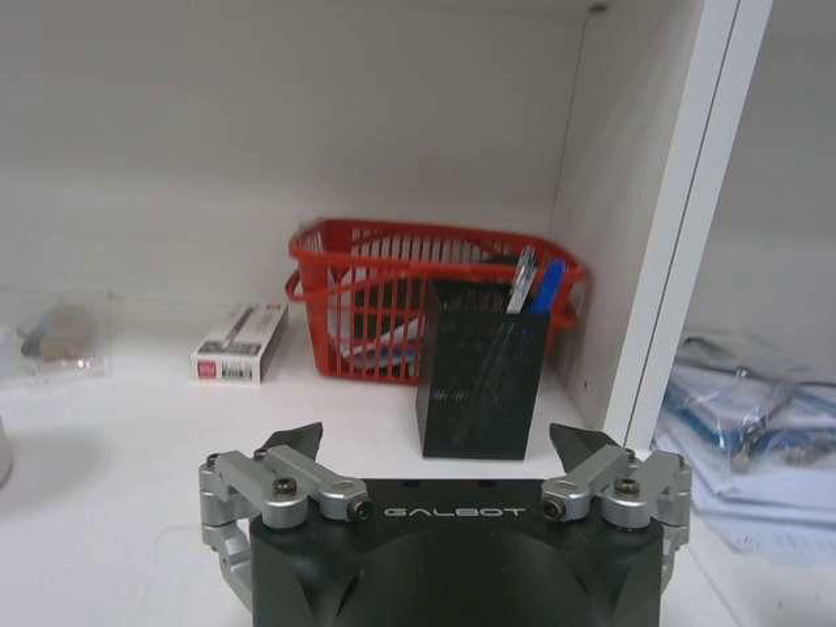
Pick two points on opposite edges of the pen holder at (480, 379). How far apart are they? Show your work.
Actual size ≈ 12.6 cm
Opposite edges: (471, 459), (491, 285)
Size in pixels = √((491 - 471)² + (459 - 285)²) = 175 px
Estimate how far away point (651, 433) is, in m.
0.38
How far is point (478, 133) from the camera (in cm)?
53.2
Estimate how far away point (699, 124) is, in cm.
30.5
